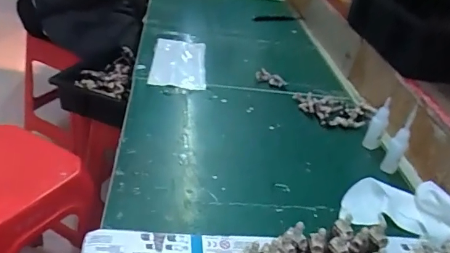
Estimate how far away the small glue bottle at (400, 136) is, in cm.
61.1
